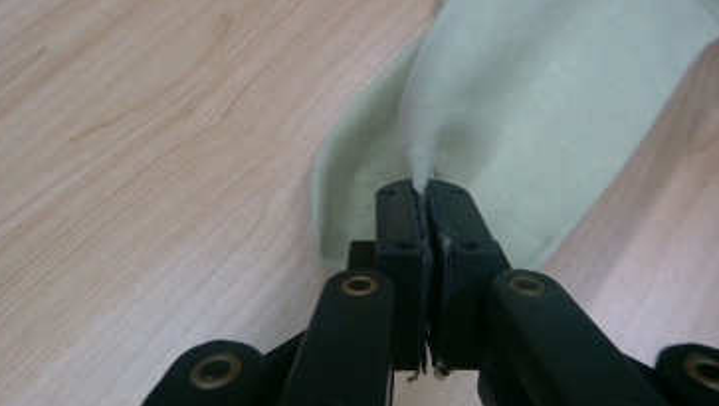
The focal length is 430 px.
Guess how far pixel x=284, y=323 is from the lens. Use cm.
16.4 centimeters.
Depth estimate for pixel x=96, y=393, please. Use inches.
6.3 inches.
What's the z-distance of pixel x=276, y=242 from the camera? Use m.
0.177 meters.
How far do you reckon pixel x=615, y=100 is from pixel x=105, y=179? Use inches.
9.0 inches.
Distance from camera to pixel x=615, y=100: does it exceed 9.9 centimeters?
Yes.
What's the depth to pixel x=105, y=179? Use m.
0.193 meters.
